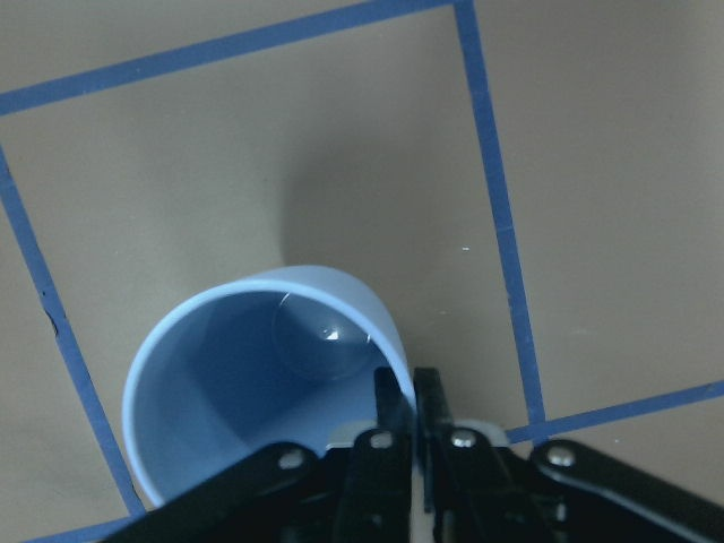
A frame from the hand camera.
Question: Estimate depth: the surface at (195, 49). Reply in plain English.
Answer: The z-distance from the camera to the surface at (195, 49) is 8.8 in.

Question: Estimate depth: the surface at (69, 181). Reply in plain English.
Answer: The z-distance from the camera to the surface at (69, 181) is 9.1 in.

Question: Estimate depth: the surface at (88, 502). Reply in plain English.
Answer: The z-distance from the camera to the surface at (88, 502) is 10.1 in.

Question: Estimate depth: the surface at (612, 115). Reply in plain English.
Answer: The z-distance from the camera to the surface at (612, 115) is 9.3 in.

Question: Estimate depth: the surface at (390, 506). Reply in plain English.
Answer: The z-distance from the camera to the surface at (390, 506) is 3.4 in.

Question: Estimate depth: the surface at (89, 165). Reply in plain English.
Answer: The z-distance from the camera to the surface at (89, 165) is 9.1 in.

